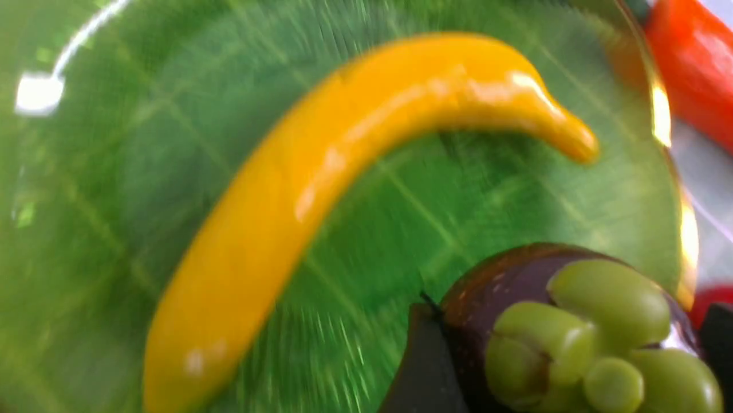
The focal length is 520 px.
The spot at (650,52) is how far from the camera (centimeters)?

20 cm

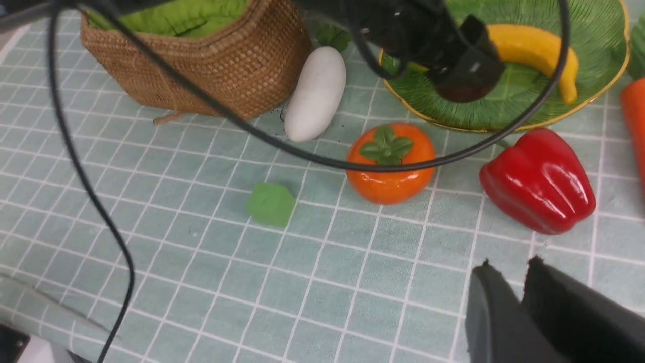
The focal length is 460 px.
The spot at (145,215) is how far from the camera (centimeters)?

56 cm

